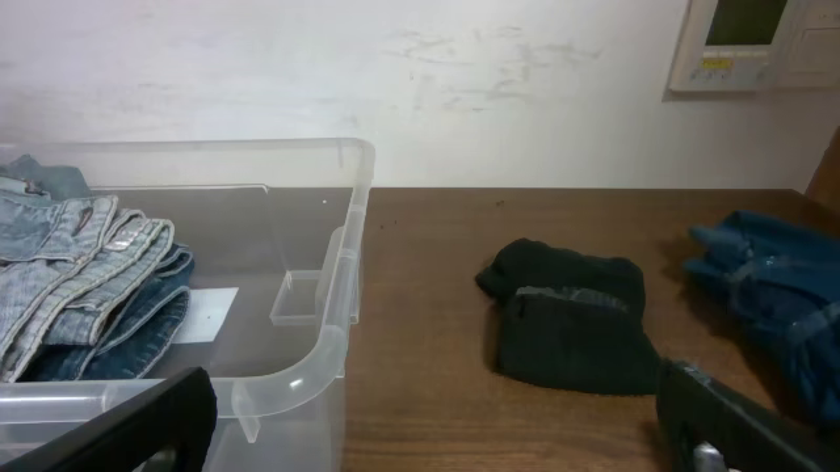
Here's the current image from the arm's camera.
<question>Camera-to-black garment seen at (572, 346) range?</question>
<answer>roughly 306 millimetres</answer>
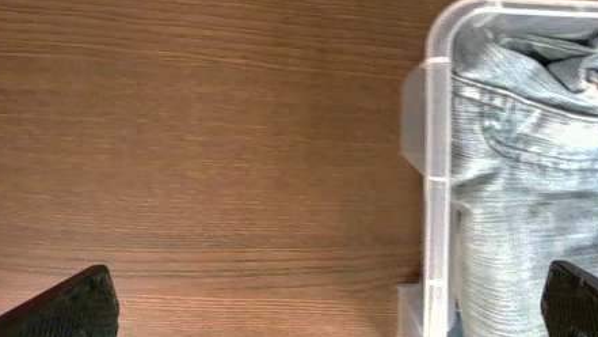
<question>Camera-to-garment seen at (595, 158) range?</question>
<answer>roughly 260 millimetres</answer>
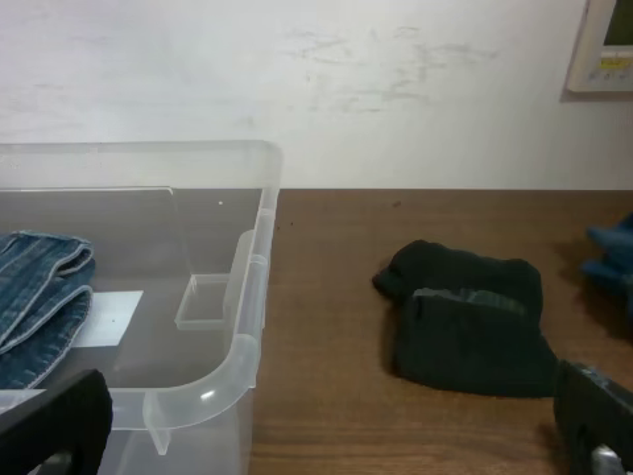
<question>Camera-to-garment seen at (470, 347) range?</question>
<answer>roughly 307 millimetres</answer>
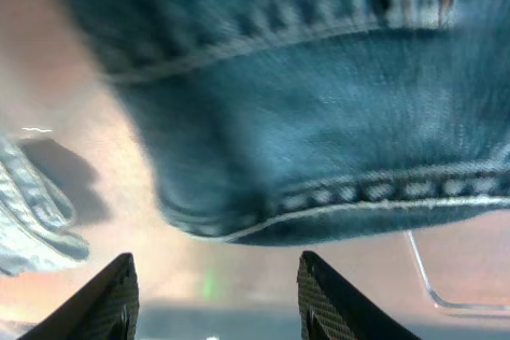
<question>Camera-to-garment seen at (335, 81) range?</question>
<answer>roughly 165 millimetres</answer>
